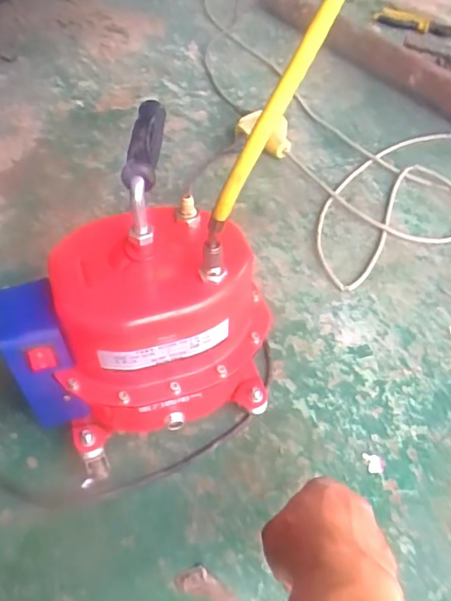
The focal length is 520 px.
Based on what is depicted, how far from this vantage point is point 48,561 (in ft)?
1.49

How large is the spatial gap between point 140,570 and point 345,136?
0.75 m

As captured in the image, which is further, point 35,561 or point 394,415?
point 394,415

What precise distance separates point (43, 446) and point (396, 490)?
1.173ft

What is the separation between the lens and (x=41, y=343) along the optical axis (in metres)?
0.41

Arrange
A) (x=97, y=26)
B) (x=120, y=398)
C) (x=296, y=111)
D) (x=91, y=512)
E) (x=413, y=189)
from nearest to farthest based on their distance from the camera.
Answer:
(x=120, y=398) < (x=91, y=512) < (x=413, y=189) < (x=296, y=111) < (x=97, y=26)

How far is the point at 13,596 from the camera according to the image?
1.436 feet

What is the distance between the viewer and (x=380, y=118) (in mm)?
928

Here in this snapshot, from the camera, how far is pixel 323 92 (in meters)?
1.11

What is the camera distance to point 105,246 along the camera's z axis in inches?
16.59

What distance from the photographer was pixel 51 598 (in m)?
0.44

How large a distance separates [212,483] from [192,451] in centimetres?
3.7

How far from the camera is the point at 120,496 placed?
19.27 inches

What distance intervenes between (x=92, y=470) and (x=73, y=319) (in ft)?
0.64

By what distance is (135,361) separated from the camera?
0.40 meters

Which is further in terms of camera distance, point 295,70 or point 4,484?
point 4,484

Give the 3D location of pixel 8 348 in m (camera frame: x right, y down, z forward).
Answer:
(-0.168, 0.037, 0.399)

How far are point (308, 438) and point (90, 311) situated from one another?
28.0cm

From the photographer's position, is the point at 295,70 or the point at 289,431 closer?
the point at 295,70

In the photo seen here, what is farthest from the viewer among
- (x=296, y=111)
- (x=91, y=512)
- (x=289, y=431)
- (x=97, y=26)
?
(x=97, y=26)

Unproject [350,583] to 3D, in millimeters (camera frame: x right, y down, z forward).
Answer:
(60, 136, 250)

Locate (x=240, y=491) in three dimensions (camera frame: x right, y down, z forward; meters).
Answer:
(0.015, 0.186, 0.505)

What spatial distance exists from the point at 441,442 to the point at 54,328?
404 millimetres
